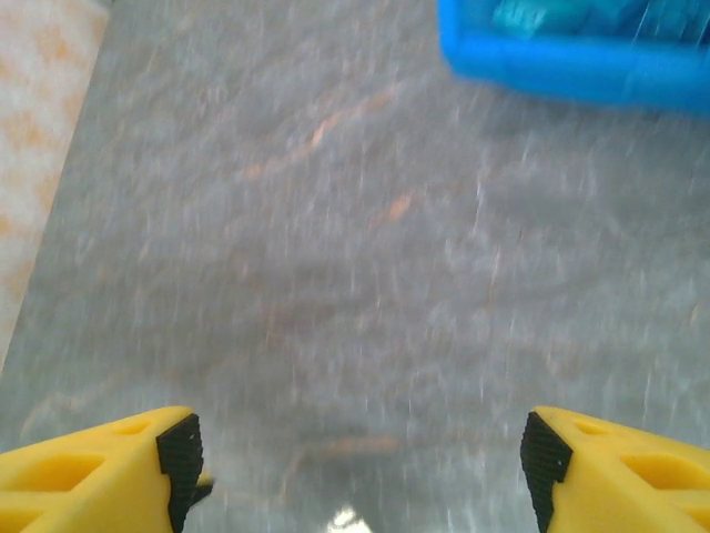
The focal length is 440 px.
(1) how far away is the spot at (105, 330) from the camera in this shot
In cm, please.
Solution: 47.8 centimeters
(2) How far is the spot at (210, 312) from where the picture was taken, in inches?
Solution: 15.9 inches
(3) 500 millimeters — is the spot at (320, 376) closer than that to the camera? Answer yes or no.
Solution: Yes
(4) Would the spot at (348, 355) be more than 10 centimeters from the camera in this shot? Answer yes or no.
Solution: Yes
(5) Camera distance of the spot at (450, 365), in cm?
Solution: 28.4 centimeters
